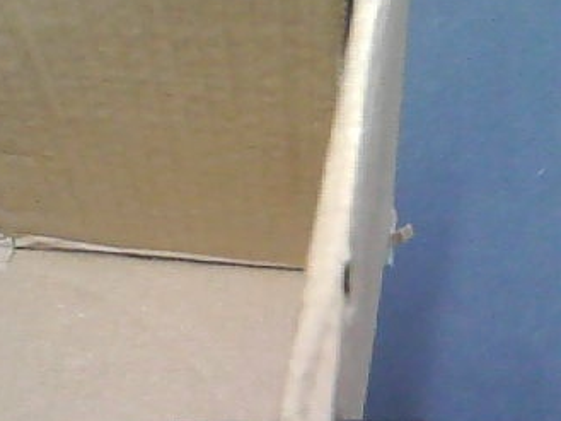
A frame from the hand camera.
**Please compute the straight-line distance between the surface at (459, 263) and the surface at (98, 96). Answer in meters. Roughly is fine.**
0.28 m.

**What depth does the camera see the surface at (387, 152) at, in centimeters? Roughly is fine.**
18 cm.

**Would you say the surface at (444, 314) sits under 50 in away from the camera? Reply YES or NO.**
YES.

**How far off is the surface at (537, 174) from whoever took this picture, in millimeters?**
554 mm.

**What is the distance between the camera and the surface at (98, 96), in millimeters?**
286 mm.

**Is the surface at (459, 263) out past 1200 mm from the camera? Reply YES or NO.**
NO.

